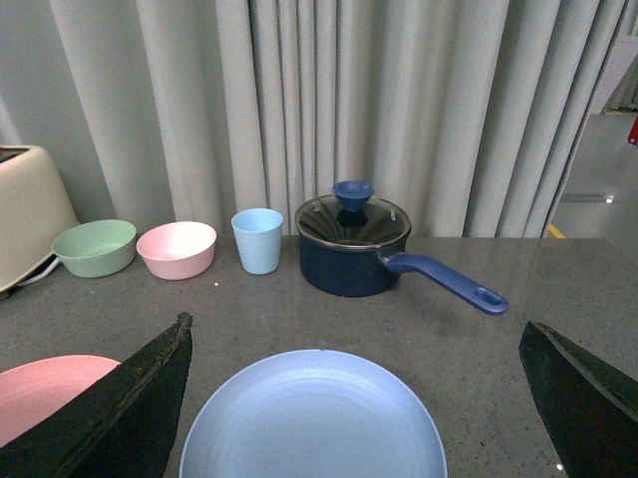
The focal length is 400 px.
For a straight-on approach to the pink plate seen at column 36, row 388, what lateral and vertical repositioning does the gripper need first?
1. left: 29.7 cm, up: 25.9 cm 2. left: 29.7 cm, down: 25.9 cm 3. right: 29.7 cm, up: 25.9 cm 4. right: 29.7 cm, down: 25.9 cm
2
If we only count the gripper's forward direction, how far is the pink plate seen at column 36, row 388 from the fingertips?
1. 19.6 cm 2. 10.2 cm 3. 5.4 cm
1
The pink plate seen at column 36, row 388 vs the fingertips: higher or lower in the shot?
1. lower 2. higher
1
